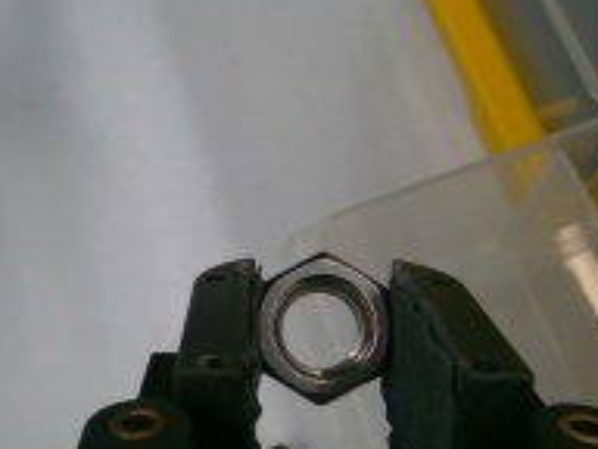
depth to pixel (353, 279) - 4.2 in
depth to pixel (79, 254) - 11.4 in
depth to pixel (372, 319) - 4.1 in
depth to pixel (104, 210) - 11.7 in
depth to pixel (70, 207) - 11.8 in
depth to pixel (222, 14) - 13.0 in
